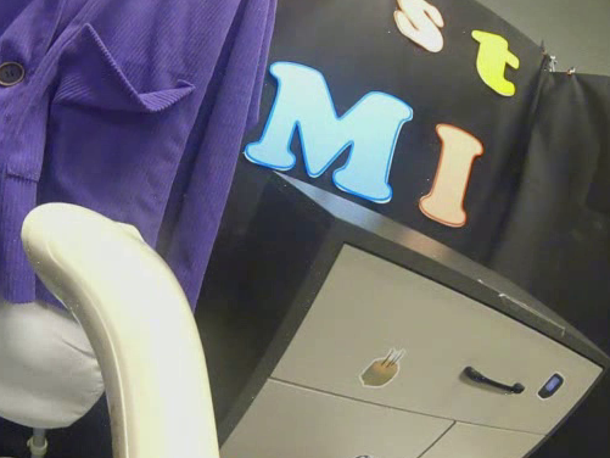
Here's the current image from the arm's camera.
<question>How much farther away does the purple jacket at 39,109 sit than the steamer at 149,400 in centimeters?</question>
<answer>12.1 cm</answer>
<question>For the surface at 454,223 and the grey cabinet at 417,364, which is farther from the camera?</question>
<answer>the surface at 454,223</answer>
<question>how far away is the grey cabinet at 417,364 from the purple jacket at 39,109
Answer in centimeters.</question>
<answer>39.8 cm</answer>
